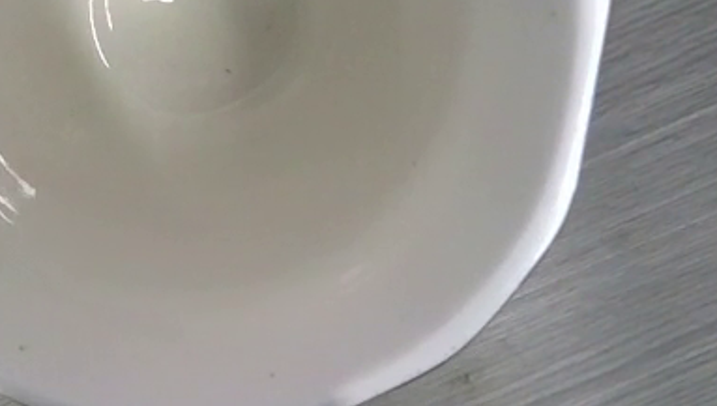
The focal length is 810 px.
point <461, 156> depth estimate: 4.0 inches.
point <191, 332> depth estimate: 3.8 inches.
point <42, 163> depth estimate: 4.4 inches.
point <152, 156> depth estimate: 4.9 inches.
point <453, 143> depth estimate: 4.1 inches.
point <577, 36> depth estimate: 3.8 inches.
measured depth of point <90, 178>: 4.5 inches.
